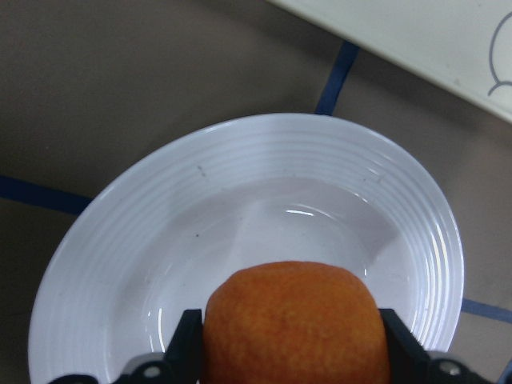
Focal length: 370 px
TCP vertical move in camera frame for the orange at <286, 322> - Up.
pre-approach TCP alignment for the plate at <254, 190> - Left 1.4 cm, up 5.7 cm.
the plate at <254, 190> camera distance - 17.5 cm.
